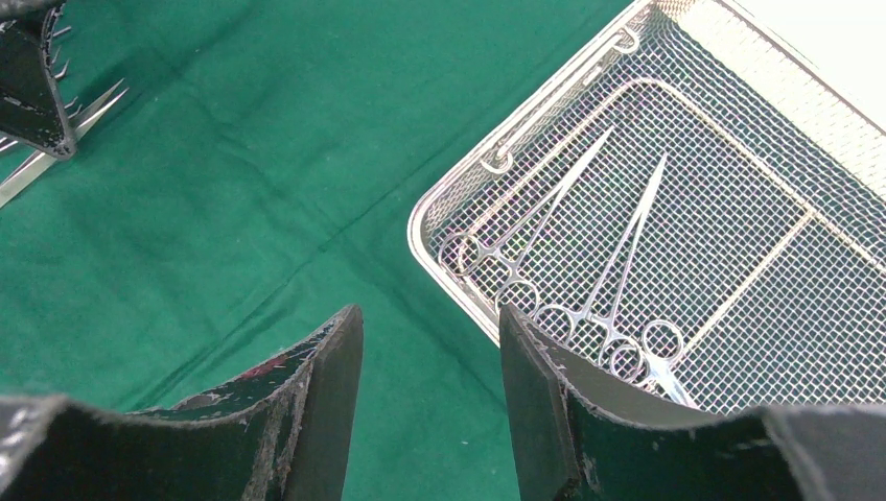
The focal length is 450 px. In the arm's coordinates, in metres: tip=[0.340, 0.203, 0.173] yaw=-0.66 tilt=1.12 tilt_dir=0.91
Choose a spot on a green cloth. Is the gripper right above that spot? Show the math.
Green cloth: at (192, 242)
Where the gripper would land: (432, 342)
Error right in the picture ≈ -0.166 m
Error up in the picture ≈ 0.067 m
Picture right, in the arm's axes = (cos(yaw), sin(yaw)) = (cos(-0.66), sin(-0.66)) = (0.790, -0.613)
Picture up, in the arm's axes = (-sin(yaw), cos(yaw)) = (0.613, 0.790)
Move = error right * picture right + error up * picture up = -0.166 * (0.790, -0.613) + 0.067 * (0.613, 0.790) = (-0.090, 0.155) m
Target = tip + move = (0.340, 0.203) + (-0.090, 0.155) = (0.250, 0.358) m
Distance to move = sqrt((-0.090)^2 + 0.155^2) = 0.179 m
Lined up (within 0.02 m)? 0.179 >= 0.02, so no
